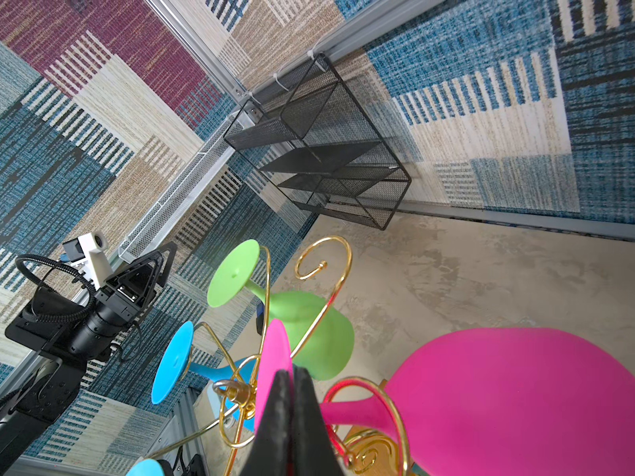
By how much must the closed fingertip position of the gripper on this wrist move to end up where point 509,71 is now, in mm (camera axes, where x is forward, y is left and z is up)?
(258, -243, 241)

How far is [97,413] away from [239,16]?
3.213 feet

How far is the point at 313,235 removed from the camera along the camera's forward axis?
852 mm

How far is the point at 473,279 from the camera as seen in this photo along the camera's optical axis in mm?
481

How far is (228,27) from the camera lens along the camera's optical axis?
0.547 m

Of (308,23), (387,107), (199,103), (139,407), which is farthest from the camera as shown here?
(139,407)

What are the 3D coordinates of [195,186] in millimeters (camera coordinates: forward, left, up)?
(636, 305, 119)

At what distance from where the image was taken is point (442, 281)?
1.675ft

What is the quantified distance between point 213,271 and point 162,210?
0.242m

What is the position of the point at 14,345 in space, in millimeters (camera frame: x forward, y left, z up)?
(549, 698, -231)

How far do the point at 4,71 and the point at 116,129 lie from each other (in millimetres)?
201

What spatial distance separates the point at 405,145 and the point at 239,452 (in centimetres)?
69.4

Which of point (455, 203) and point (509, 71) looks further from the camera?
point (455, 203)

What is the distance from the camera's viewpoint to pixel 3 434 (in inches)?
12.98

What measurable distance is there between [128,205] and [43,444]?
1.995ft

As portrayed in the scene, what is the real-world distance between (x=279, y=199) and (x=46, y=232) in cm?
60.2

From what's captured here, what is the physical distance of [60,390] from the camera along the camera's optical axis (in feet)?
1.205

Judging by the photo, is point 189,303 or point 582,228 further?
point 189,303

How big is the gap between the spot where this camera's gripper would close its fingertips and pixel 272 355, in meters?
0.016

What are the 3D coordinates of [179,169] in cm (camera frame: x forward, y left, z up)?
(69.3, 37.6, 17.3)

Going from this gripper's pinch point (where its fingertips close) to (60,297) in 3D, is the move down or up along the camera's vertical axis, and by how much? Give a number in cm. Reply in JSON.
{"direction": "down", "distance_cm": 3.5}

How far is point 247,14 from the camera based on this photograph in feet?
1.611

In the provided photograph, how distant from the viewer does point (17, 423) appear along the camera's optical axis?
338mm

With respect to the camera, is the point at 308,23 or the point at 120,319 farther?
the point at 308,23

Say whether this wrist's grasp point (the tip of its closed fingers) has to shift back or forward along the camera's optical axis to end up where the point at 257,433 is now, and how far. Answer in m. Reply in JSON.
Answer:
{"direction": "back", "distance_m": 0.028}

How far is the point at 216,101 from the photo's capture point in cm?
71.7

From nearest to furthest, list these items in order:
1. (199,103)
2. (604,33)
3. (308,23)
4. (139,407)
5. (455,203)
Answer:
(604,33), (308,23), (455,203), (199,103), (139,407)
